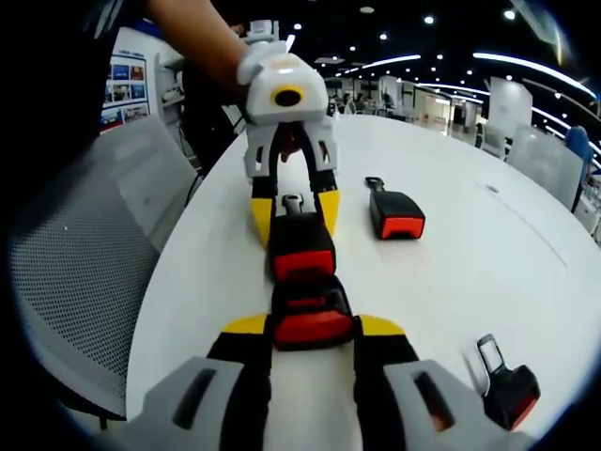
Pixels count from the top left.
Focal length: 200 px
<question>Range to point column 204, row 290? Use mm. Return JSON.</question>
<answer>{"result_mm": 152}</answer>
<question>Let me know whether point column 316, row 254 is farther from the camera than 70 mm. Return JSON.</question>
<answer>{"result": true}</answer>
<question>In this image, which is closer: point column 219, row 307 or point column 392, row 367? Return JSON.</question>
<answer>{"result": "point column 392, row 367"}</answer>
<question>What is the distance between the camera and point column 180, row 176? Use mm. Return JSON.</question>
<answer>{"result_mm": 318}</answer>
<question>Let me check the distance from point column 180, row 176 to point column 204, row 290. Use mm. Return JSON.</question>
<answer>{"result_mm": 277}</answer>
